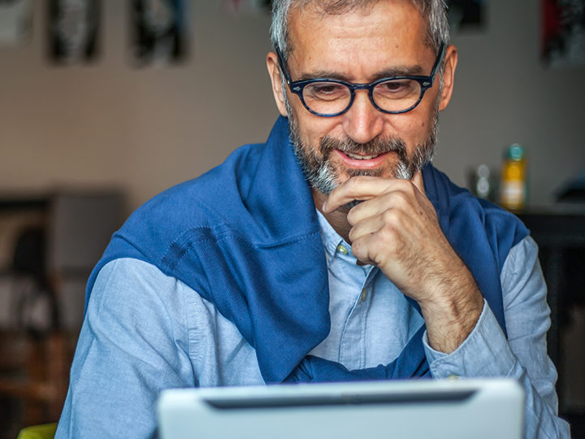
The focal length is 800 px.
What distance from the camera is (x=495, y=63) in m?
3.89

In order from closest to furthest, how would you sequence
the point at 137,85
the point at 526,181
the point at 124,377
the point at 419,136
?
the point at 124,377 → the point at 419,136 → the point at 526,181 → the point at 137,85

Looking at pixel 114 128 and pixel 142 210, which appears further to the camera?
pixel 114 128

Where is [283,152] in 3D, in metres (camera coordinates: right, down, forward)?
(-0.01, -0.10, 1.24)

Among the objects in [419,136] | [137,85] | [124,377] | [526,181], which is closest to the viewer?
[124,377]

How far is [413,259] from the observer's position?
3.39 feet

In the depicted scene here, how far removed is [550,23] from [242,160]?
9.43 ft

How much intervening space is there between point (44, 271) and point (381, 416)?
310 cm

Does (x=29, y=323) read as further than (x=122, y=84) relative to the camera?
No

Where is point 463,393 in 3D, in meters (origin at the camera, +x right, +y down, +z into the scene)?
(0.12, 0.12, 0.57)

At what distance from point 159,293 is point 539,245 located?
135 centimetres

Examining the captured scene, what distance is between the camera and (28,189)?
500cm

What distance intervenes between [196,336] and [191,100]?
11.9 ft

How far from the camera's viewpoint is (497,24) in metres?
3.88

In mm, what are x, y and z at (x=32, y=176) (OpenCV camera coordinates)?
(-1641, -275, 4962)

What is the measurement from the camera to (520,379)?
3.56 feet

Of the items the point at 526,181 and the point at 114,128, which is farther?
the point at 114,128

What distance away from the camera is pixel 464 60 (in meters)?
3.93

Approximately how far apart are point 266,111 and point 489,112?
3.93ft

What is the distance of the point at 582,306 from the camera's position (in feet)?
8.94

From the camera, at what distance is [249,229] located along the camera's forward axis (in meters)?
1.13

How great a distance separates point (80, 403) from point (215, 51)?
3.71m

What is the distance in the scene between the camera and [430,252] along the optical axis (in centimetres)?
104
